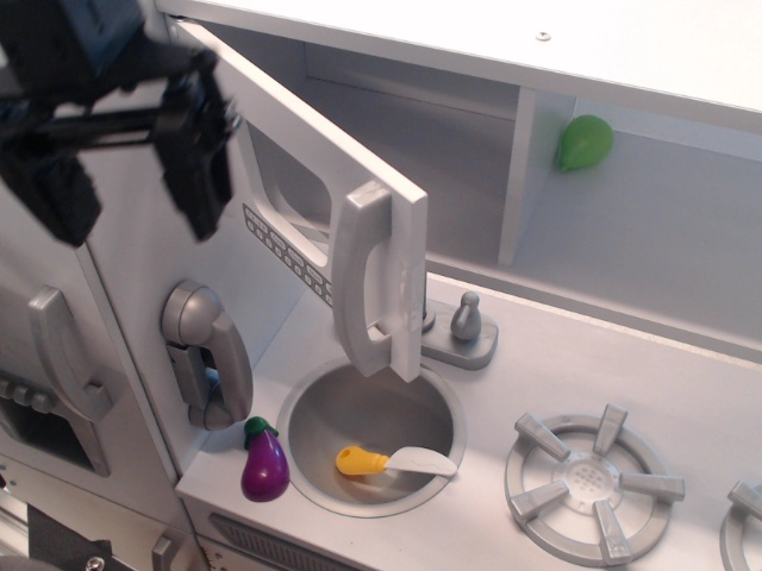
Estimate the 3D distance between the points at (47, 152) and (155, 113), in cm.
5.2
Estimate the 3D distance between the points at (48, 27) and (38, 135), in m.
0.051
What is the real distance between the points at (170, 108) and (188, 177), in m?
0.024
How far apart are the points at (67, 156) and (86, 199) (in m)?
0.019
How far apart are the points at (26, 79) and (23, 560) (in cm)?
16.7
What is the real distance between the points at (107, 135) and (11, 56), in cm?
3.8
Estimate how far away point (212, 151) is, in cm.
25.2
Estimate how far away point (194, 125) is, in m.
0.240
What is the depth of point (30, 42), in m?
0.222
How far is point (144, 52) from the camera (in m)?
0.240
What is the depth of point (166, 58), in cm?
23.4
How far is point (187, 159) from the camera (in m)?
0.243
